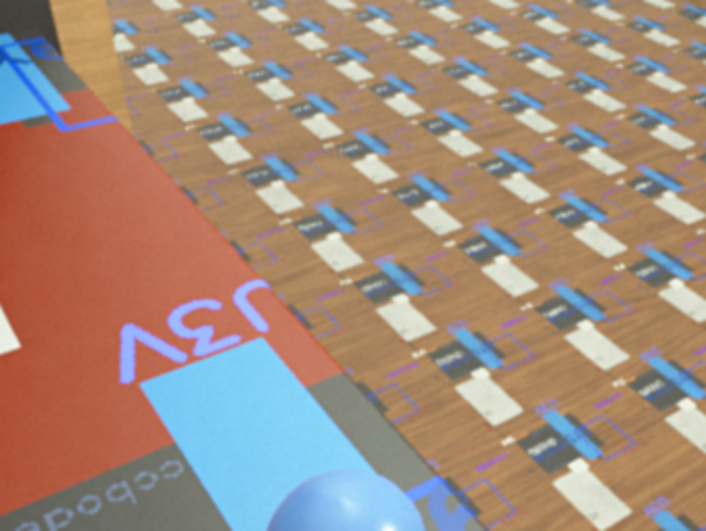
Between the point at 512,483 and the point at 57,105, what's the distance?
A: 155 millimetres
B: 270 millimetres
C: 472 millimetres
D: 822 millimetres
D
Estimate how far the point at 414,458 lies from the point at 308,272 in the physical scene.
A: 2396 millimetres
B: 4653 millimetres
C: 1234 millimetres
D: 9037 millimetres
C
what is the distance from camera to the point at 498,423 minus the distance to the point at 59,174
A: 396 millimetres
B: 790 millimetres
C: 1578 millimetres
B
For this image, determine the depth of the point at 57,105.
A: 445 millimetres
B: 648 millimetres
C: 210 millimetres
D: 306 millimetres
A
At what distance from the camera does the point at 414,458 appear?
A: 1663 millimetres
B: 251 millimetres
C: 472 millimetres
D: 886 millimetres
B
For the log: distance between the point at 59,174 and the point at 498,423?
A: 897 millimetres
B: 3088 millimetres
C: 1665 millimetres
A
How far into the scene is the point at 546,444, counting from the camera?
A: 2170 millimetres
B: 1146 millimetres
B
